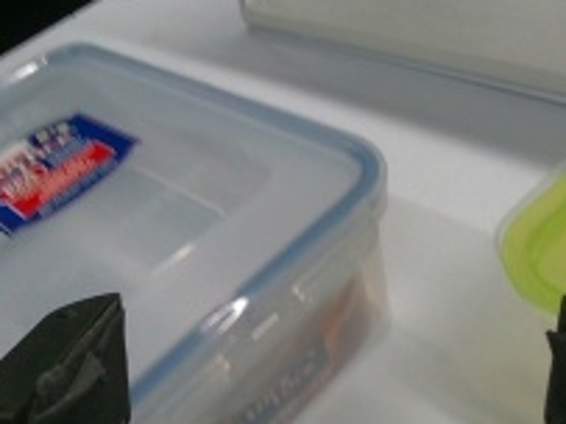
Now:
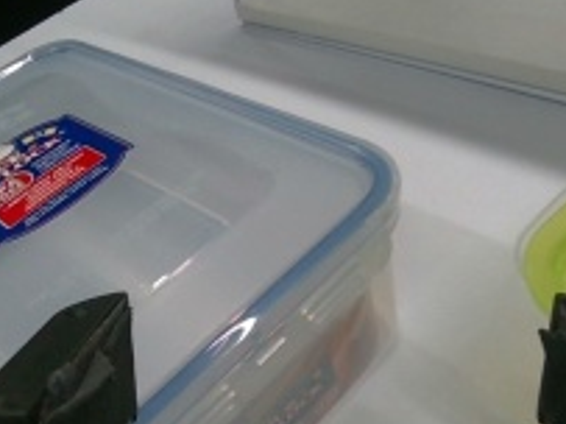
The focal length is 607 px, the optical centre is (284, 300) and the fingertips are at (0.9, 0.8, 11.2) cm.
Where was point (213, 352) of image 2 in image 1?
[209, 330]
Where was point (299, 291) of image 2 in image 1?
[290, 273]
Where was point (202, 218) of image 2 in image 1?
[200, 209]
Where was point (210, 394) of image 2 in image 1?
[208, 365]
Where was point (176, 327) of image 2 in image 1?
[174, 308]
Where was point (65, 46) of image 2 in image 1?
[77, 48]
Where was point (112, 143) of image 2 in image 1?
[121, 139]
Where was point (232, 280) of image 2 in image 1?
[227, 265]
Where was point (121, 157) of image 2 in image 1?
[128, 152]
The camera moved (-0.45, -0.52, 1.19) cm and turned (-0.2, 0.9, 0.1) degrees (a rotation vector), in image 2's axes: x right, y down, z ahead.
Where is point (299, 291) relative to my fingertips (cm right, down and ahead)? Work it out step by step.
In image 1: (290, 273)
Lens distortion: small
With the camera's turn undone = (290, 273) rotated by (0.2, -0.9, -0.1) degrees = (280, 271)
Parallax in y = 271 - 291 = -20 px
Pixels from centre = 271 - 300 = -29 px
Depth = (focal length * move down - pixels from centre * move ahead) / parallax = (607 * (-0.52) - (-29) * 1.19) / (-20) = (-315.64 - (-34.51)) / (-20) = -281.13 / (-20) = 14.1 cm
Right of the camera = (x - centre x) * depth / focal length = (299 - 284) * 14.1 / 607 = 0.3 cm
Down from the camera = (y - centre y) * depth / focal length = (291 - 300) * 14.1 / 607 = -0.2 cm
Offset = (right, down, depth) - fingertips = (0.3, -0.2, 14.1) - (0.9, 0.8, 11.2) = (-0.6, -1.0, 2.9) cm
Would closing now pinch that exact spot? no
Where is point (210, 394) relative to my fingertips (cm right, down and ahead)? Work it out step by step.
In image 1: (208, 365)
Lens distortion: small
With the camera's turn undone = (208, 365) rotated by (0.2, -0.9, -0.1) degrees = (198, 363)
Parallax in y = 363 - 394 = -31 px
Pixels from centre = 363 - 300 = 63 px
Depth = (focal length * move down - pixels from centre * move ahead) / parallax = (607 * (-0.52) - 63 * 1.19) / (-31) = (-315.64 - 74.97) / (-31) = -390.61 / (-31) = 12.6 cm
Right of the camera = (x - centre x) * depth / focal length = (210 - 284) * 12.6 / 607 = -1.5 cm
Down from the camera = (y - centre y) * depth / focal length = (394 - 300) * 12.6 / 607 = 2.0 cm
Offset = (right, down, depth) - fingertips = (-1.5, 2.0, 12.6) - (0.9, 0.8, 11.2) = (-2.4, 1.2, 1.4) cm
Would closing now pinch that exact spot? maybe
